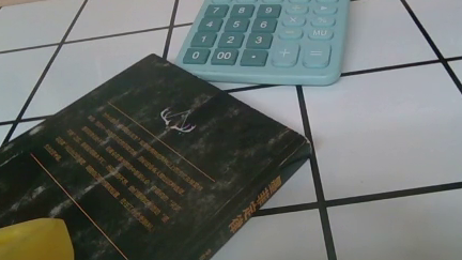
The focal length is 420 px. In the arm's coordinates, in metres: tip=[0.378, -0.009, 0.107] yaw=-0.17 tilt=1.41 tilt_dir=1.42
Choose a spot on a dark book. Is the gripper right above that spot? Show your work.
Dark book: pixel (108, 186)
Going straight down, the gripper lands: below the picture
Offset right in the picture: about -0.096 m
Offset up in the picture: about 0.091 m
Picture right, in the arm's axes = (cos(yaw), sin(yaw)) = (cos(-0.17), sin(-0.17)) = (0.986, -0.169)
Picture up, in the arm's axes = (-sin(yaw), cos(yaw)) = (0.169, 0.986)
Move = offset right * picture right + offset up * picture up = -0.096 * (0.986, -0.169) + 0.091 * (0.169, 0.986) = (-0.079, 0.106) m
Goal = tip + move = (0.378, -0.009) + (-0.079, 0.106) = (0.299, 0.097) m
Length of the move = sqrt((-0.079)^2 + 0.106^2) = 0.132 m
Lined up (within 0.02 m)? 0.132 >= 0.02, so no
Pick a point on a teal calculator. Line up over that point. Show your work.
Teal calculator: pixel (274, 13)
Going straight down, the gripper lands: below the picture
Offset right in the picture: about -0.007 m
Offset up in the picture: about 0.239 m
Picture right, in the arm's axes = (cos(yaw), sin(yaw)) = (cos(-0.17), sin(-0.17)) = (0.986, -0.169)
Picture up, in the arm's axes = (-sin(yaw), cos(yaw)) = (0.169, 0.986)
Move = offset right * picture right + offset up * picture up = -0.007 * (0.986, -0.169) + 0.239 * (0.169, 0.986) = (0.033, 0.237) m
Goal = tip + move = (0.378, -0.009) + (0.033, 0.237) = (0.411, 0.228) m
Length of the move = sqrt(0.033^2 + 0.237^2) = 0.239 m
Lined up already (within 0.02 m)? 0.239 >= 0.02, so no
